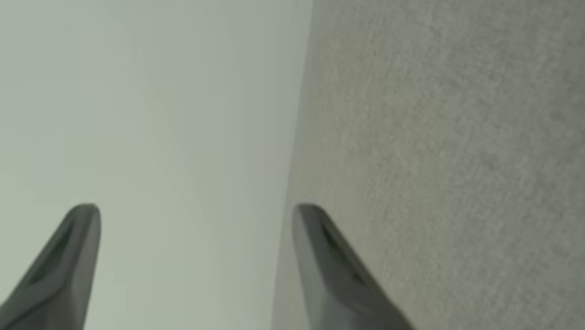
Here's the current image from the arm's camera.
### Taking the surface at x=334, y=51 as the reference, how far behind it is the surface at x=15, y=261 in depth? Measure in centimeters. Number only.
37.1

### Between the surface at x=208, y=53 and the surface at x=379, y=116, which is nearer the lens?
surface at x=379, y=116

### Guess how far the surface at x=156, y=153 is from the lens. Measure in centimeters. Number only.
67.0

